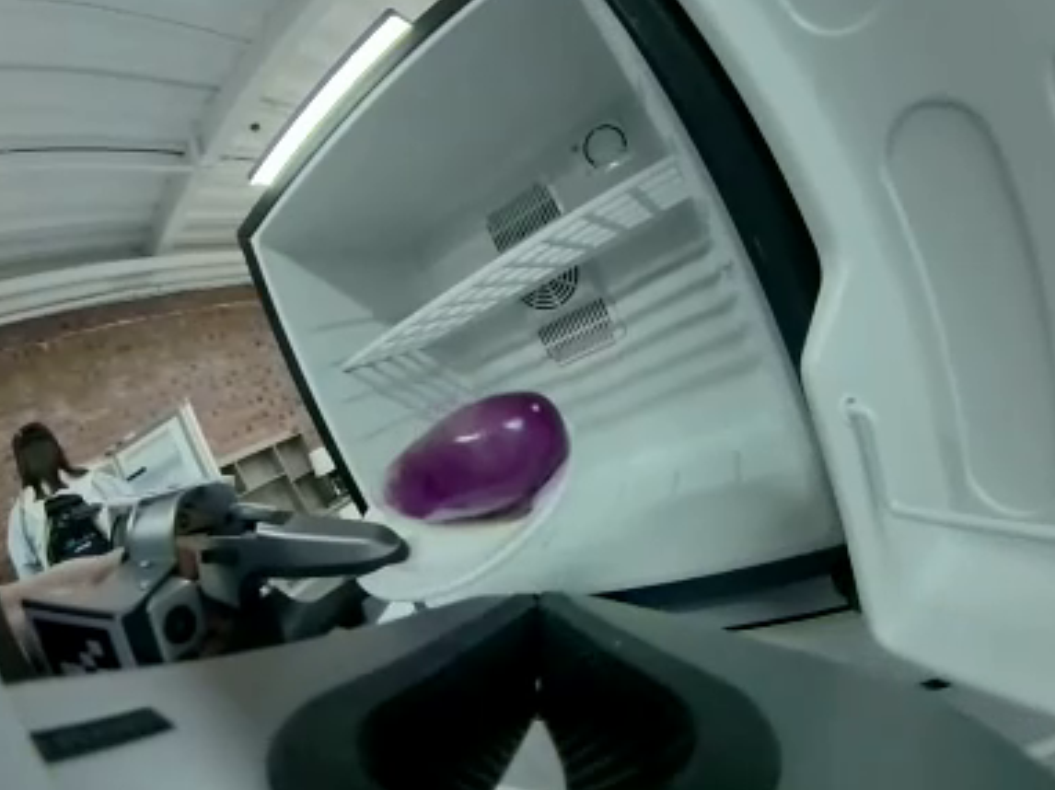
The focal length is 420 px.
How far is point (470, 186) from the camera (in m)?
0.452
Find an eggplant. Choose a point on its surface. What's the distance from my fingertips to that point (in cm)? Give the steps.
Where the fingertips would meet: at (520, 589), depth ≈ 10.7 cm
Eggplant: at (476, 454), depth ≈ 18.1 cm
Forward = object depth − fingertip depth = 18.1 − 10.7 = 7.4 cm
Right of the fingertips ≈ -2.4 cm
Down from the fingertips ≈ -2.6 cm
Total distance = √(forward² + right² + down²) = √(7.4² + (-2.4)² + (-2.6)²) = 8.2 cm
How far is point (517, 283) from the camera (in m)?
0.413
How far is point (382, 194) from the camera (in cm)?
39.8
